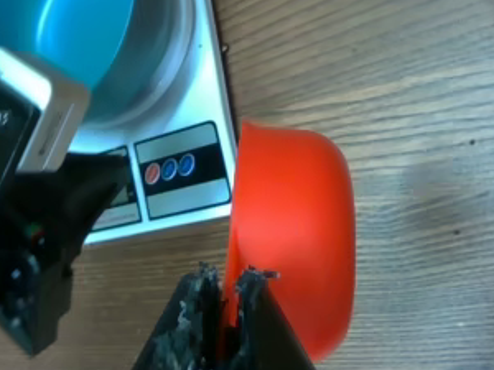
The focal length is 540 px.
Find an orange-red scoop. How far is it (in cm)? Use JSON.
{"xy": [292, 240], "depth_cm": 11.5}
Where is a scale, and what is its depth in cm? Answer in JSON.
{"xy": [173, 134], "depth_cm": 36.9}
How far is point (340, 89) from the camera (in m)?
0.342
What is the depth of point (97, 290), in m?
0.405
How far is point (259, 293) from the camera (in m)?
0.082
